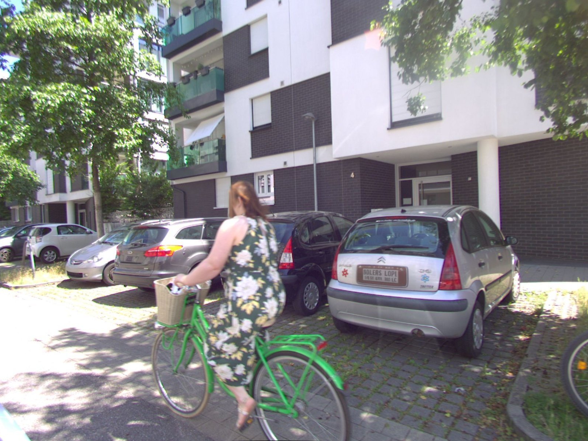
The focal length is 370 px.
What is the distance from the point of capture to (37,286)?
8867 millimetres

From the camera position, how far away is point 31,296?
7779mm

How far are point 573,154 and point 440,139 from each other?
3.04 meters

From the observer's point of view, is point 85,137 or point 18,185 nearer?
point 85,137

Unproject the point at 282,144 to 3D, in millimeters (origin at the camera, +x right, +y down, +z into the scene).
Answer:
(-421, -2667, 13290)

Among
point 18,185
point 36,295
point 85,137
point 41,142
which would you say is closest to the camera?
point 36,295

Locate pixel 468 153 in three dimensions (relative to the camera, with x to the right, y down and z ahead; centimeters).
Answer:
(524, -197, 1126)

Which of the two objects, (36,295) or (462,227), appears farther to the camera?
(36,295)

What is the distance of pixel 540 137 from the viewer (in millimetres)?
9629

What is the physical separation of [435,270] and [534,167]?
8.14 meters

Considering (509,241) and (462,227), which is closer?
(462,227)

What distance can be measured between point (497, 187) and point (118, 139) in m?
10.2

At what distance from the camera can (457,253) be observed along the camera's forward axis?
3.62m

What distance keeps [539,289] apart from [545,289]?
237 millimetres

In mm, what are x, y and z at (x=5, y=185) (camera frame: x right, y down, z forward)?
(-14309, -1680, 17575)

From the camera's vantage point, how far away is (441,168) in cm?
1596

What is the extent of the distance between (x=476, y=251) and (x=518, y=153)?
7.69 metres

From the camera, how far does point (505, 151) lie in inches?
409

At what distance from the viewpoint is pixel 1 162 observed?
55.8 feet

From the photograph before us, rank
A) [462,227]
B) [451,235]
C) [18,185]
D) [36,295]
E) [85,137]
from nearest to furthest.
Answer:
[462,227] → [451,235] → [36,295] → [85,137] → [18,185]

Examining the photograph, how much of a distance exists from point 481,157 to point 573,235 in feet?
9.17

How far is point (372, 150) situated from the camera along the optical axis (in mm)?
10591

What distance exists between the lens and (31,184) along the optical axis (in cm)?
1920
